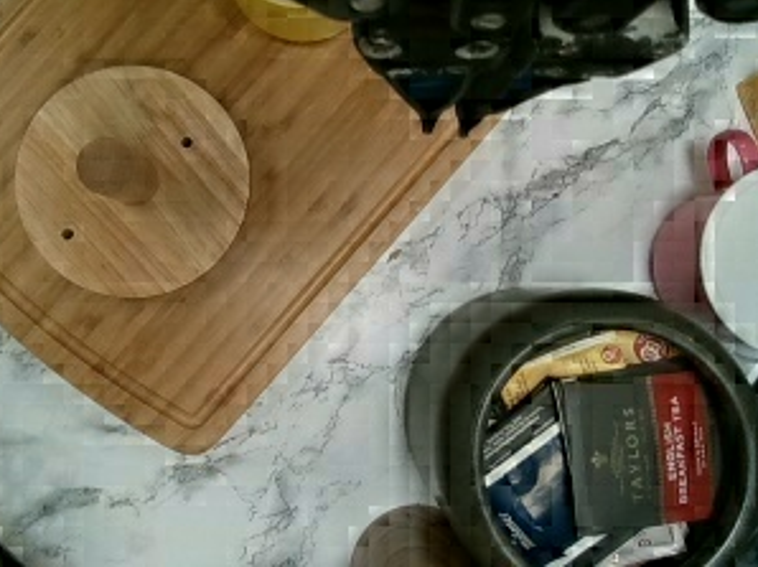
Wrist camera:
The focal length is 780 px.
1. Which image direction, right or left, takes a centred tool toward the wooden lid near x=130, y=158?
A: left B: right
A
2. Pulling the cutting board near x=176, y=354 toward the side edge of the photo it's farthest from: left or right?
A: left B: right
B
